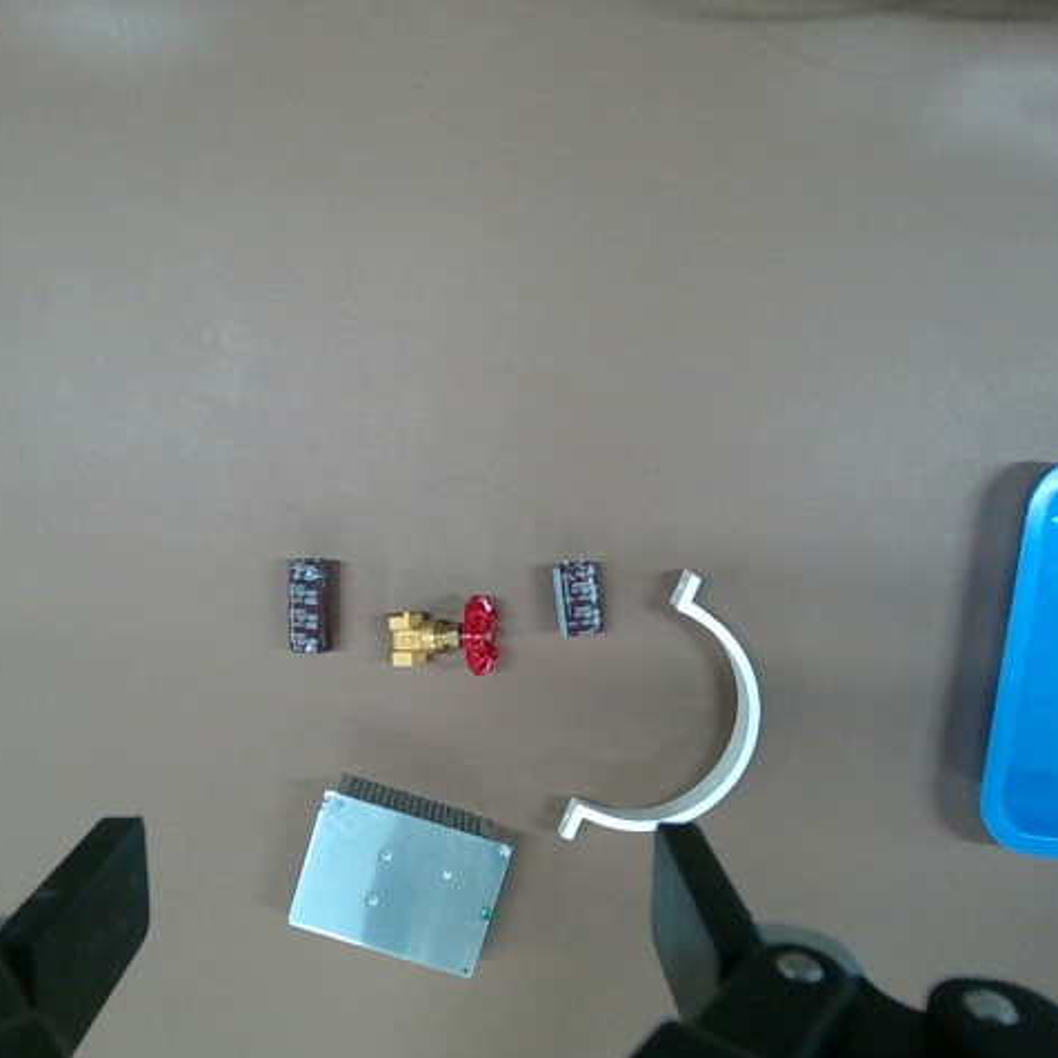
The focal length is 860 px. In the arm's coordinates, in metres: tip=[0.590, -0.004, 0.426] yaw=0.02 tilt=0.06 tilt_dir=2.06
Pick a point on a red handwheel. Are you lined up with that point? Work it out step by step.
Red handwheel: pixel (478, 623)
Going straight down, the gripper lands at: (457, 609)
Offset right in the image: about 0.015 m
Offset up in the image: about -0.004 m
Image right, in the arm's axes = (cos(yaw), sin(yaw)) = (cos(0.02), sin(0.02)) = (1.000, 0.020)
Image up, in the arm's axes = (-sin(yaw), cos(yaw)) = (-0.020, 1.000)
Move = offset right * image right + offset up * image up = 0.015 * (1.000, 0.020) + (-0.004) * (-0.020, 1.000) = (0.015, -0.004) m
Goal = tip + move = (0.590, -0.004) + (0.015, -0.004) = (0.605, -0.008) m
Length of the move = sqrt(0.015^2 + (-0.004)^2) = 0.016 m
Lined up (within 0.02 m)? 0.016 < 0.02, so yes
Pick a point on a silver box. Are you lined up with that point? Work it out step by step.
Silver box: pixel (405, 872)
Going straight down, the gripper lands at: (457, 609)
Offset right in the image: about -0.037 m
Offset up in the image: about -0.172 m
Image right, in the arm's axes = (cos(yaw), sin(yaw)) = (cos(0.02), sin(0.02)) = (1.000, 0.020)
Image up, in the arm's axes = (-sin(yaw), cos(yaw)) = (-0.020, 1.000)
Move = offset right * image right + offset up * image up = -0.037 * (1.000, 0.020) + (-0.172) * (-0.020, 1.000) = (-0.034, -0.173) m
Goal = tip + move = (0.590, -0.004) + (-0.034, -0.173) = (0.556, -0.177) m
Length of the move = sqrt((-0.034)^2 + (-0.173)^2) = 0.176 m
Lined up (within 0.02 m)? 0.176 >= 0.02, so no
